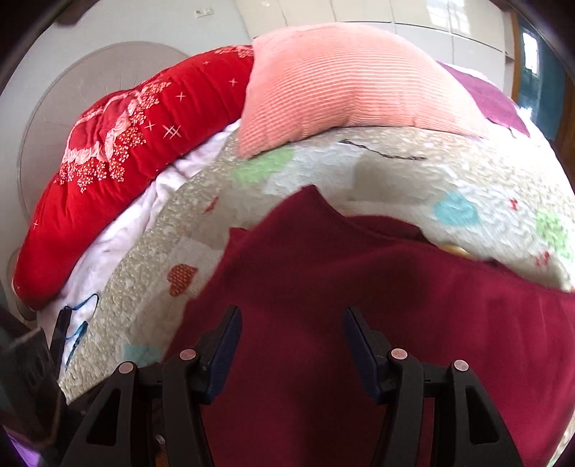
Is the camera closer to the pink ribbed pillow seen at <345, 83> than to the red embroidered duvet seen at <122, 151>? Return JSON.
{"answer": true}
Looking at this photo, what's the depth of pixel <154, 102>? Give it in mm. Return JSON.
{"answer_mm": 295}
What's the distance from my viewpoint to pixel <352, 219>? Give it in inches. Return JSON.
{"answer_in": 7.3}
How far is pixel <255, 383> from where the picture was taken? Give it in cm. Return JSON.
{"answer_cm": 12.4}
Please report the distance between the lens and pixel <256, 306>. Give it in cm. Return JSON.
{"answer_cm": 15.2}
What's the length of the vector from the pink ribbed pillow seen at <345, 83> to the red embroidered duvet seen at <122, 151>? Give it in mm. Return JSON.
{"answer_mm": 382}
